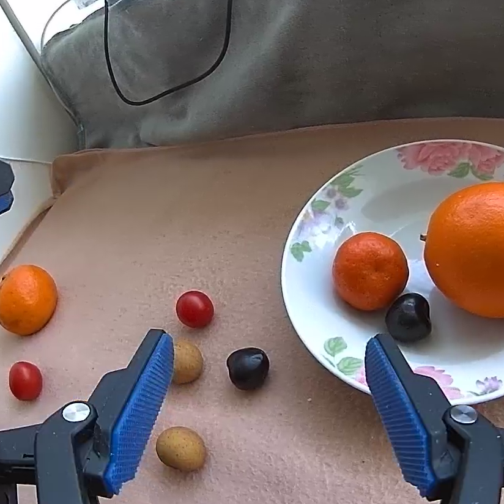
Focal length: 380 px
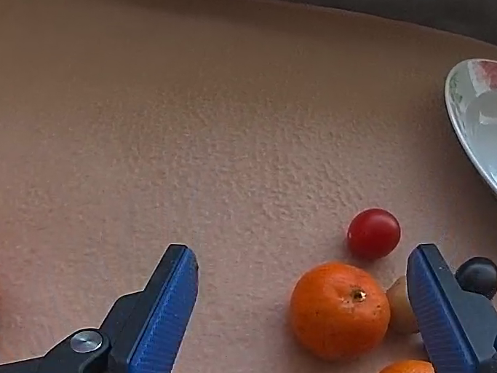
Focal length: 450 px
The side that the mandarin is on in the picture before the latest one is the right.
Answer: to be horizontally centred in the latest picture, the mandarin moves left.
